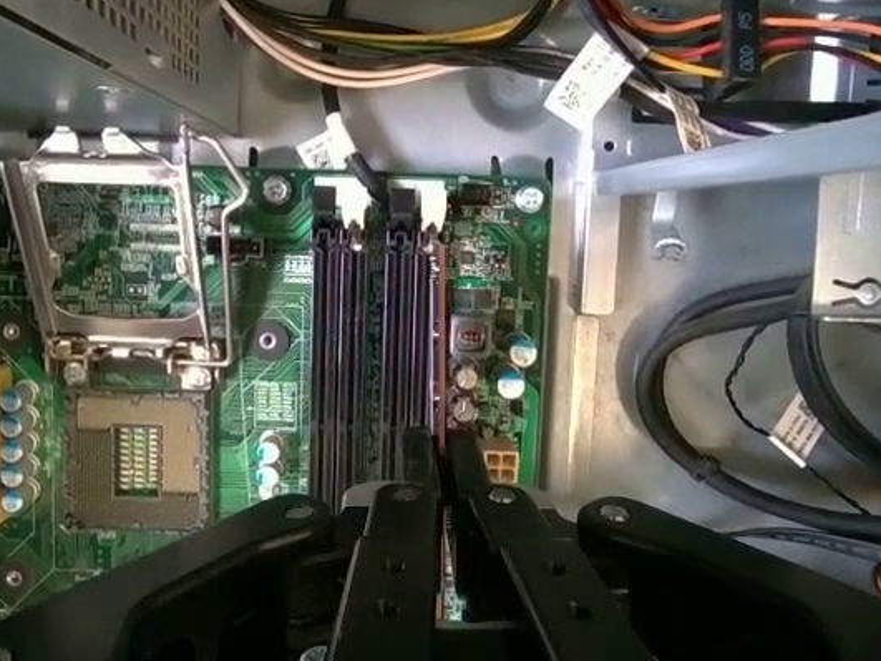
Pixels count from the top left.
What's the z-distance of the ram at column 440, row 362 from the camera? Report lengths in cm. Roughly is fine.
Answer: Its depth is about 18 centimetres.
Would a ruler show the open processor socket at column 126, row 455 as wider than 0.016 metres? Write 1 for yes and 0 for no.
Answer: 1
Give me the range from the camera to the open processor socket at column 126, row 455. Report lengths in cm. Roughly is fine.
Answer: Depth: 19 centimetres.
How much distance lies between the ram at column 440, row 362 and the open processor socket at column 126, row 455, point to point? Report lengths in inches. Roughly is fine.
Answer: Approximately 4 inches.
